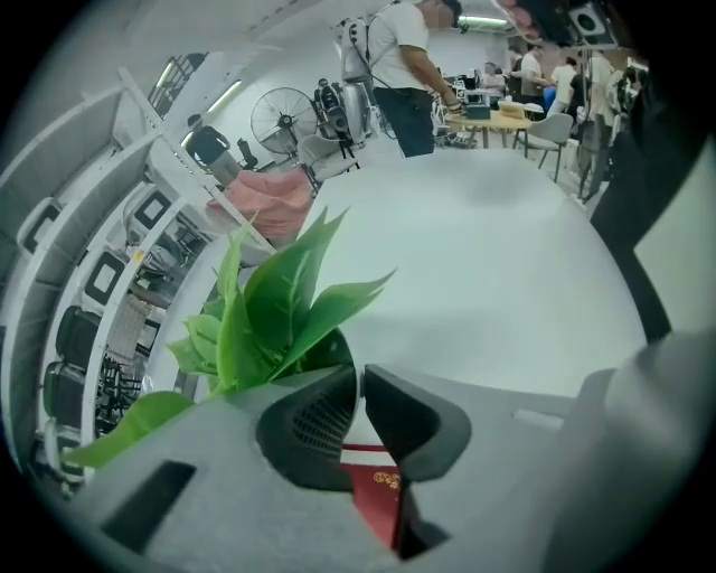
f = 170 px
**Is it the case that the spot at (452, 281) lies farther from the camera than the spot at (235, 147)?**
No

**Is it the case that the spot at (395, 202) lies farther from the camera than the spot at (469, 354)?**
Yes

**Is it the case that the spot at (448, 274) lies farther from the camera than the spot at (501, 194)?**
No

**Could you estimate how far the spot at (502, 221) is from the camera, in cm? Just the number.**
22.3

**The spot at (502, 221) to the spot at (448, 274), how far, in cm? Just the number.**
15.1

